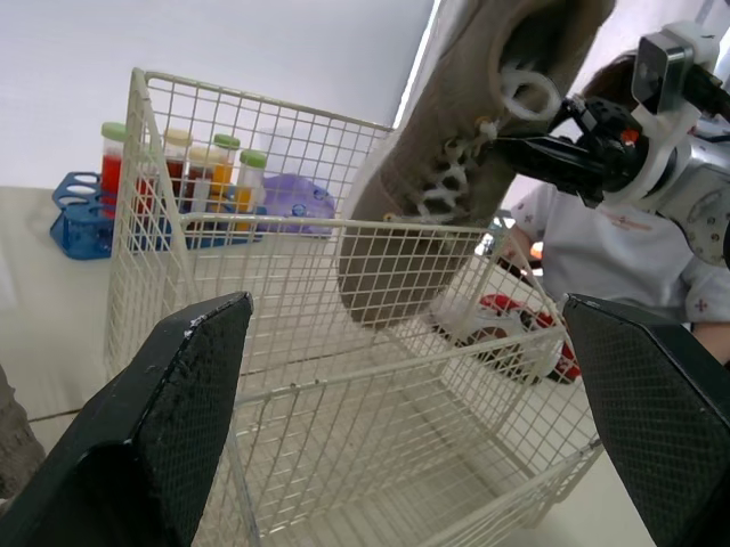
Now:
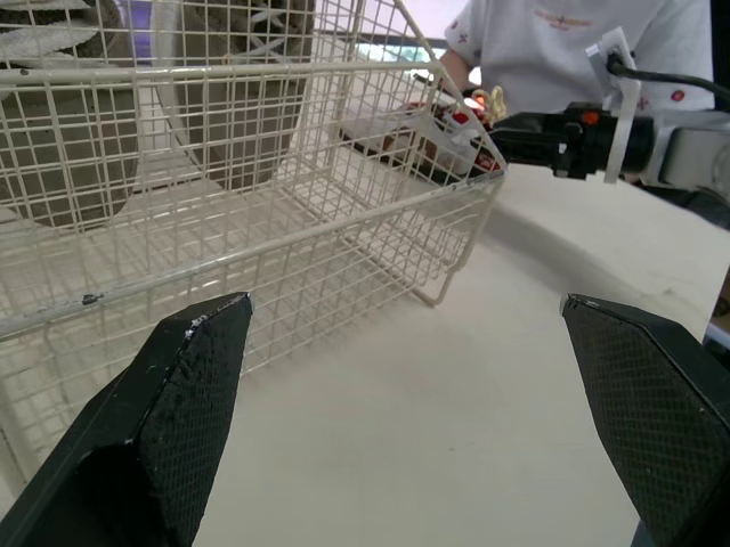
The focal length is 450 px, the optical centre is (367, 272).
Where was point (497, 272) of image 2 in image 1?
[583, 493]
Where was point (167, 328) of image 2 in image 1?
on the gripper
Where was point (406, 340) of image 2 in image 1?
out of view
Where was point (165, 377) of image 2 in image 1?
on the gripper
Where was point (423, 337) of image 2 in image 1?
out of view
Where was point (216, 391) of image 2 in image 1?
on the gripper
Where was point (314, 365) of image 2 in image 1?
out of view
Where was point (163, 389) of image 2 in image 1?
on the gripper
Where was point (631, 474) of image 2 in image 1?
on the gripper
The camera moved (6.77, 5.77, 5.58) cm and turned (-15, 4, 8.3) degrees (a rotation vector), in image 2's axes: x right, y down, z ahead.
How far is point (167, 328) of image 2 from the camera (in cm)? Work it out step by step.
In image 1: it moves with the camera, so can't triangulate
Depth by eye ≈ 7.4 cm
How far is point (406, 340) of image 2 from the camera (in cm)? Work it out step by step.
In image 1: out of view, so can't triangulate
Depth by eye ≈ 28.8 cm
